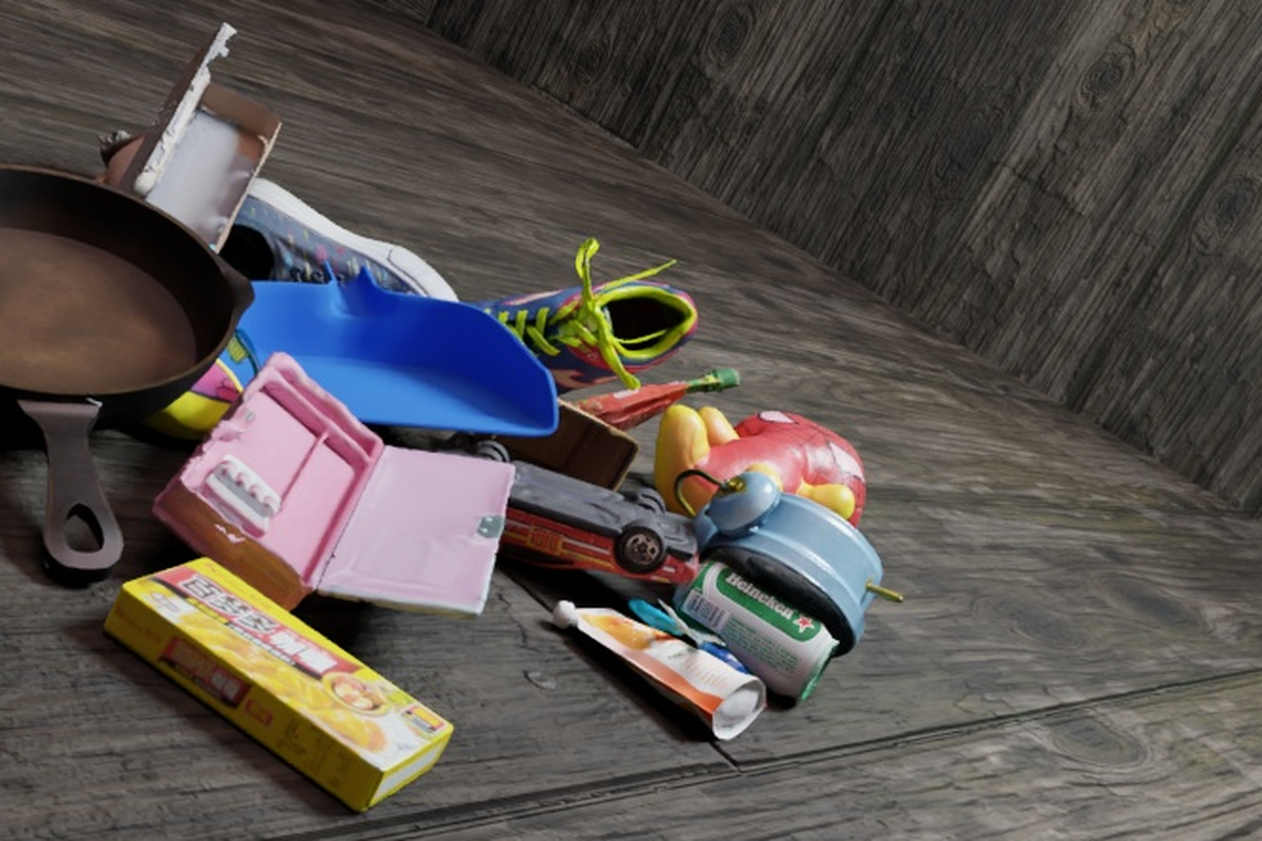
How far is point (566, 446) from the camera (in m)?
1.222
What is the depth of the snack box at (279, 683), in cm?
79.8
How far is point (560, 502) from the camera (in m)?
1.083
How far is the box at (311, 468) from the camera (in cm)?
96.3
